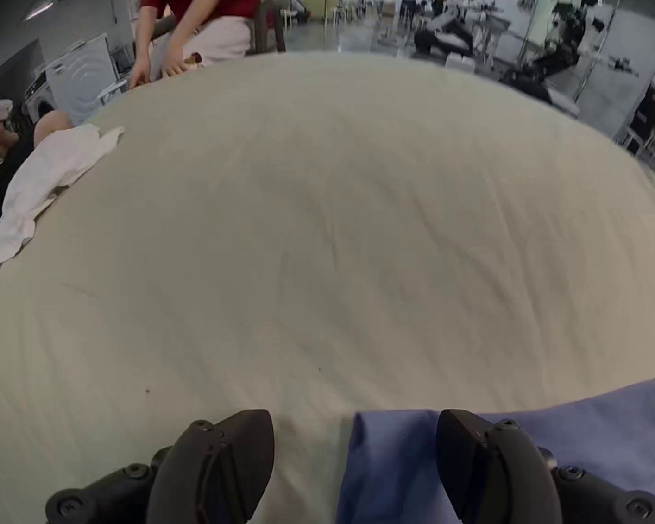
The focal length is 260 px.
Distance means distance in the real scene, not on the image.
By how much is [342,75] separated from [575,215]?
1.166ft

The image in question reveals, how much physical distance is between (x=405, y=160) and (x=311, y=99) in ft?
0.508

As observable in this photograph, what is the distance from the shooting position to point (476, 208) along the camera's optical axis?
16.3 cm

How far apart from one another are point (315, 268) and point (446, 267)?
2.79 inches

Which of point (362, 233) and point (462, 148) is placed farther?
point (462, 148)

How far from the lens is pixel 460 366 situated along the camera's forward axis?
0.103 meters

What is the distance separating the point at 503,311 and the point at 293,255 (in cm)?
11.8

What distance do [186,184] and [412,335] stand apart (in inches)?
7.52

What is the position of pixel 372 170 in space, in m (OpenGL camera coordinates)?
(0.032, 0.067, -0.184)

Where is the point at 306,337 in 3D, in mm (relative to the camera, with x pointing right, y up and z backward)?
(-10, -34, -116)

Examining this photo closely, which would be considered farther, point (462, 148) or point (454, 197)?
point (462, 148)

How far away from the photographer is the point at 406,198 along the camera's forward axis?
166mm

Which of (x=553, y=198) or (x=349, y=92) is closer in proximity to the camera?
(x=553, y=198)

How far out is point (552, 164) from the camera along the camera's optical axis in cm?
22.2

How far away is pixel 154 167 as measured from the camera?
20.6 cm

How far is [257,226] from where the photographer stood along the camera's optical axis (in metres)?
0.153

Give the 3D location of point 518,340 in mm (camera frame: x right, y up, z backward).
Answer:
(99, -39, -107)

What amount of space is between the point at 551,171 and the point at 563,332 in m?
0.211

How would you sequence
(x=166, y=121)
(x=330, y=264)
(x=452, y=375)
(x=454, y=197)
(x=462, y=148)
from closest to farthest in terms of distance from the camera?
(x=452, y=375), (x=330, y=264), (x=454, y=197), (x=462, y=148), (x=166, y=121)

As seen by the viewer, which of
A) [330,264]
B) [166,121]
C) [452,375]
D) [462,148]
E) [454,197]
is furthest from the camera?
[166,121]

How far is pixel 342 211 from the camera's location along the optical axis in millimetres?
158

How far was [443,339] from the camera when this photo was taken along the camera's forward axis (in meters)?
0.110

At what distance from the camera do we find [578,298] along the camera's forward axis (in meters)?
0.120
